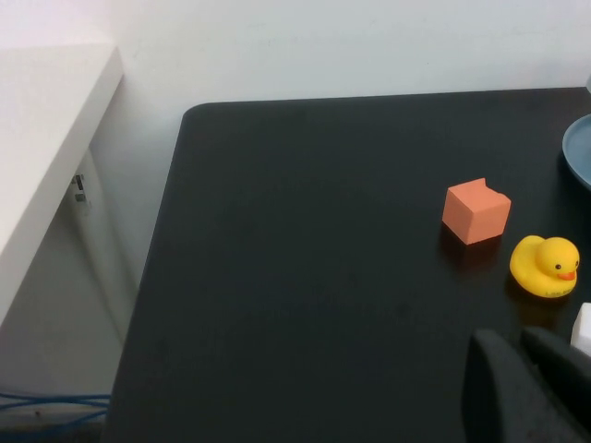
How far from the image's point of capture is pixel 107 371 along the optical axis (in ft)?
3.664

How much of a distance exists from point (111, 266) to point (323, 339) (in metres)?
0.536

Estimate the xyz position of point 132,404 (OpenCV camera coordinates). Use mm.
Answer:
(-109, 117, 372)

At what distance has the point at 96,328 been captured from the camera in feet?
3.367

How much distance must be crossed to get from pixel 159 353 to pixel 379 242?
209mm

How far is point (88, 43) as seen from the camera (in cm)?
67.6

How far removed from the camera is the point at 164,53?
68.4 centimetres

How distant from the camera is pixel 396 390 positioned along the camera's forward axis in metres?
0.377

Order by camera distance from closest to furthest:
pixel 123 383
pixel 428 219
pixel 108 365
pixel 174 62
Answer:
pixel 123 383 → pixel 428 219 → pixel 174 62 → pixel 108 365

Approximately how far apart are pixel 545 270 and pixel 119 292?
0.665 m

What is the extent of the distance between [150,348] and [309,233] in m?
0.173

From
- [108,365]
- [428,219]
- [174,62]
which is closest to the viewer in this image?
[428,219]

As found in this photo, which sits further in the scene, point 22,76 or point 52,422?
point 52,422

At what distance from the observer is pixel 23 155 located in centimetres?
49.2

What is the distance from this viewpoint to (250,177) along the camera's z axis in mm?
577

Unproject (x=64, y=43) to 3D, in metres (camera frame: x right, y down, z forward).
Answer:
(-0.278, -0.218, 0.675)

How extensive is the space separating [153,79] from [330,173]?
0.279 metres

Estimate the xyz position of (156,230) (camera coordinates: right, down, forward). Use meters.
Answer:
(-0.129, 0.003, 0.515)

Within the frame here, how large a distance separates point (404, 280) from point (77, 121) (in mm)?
344

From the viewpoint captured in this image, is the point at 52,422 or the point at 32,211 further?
the point at 52,422

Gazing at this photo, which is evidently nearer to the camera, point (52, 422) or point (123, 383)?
point (123, 383)

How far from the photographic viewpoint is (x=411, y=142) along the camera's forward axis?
0.625 meters

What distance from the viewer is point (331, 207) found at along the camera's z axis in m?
0.535
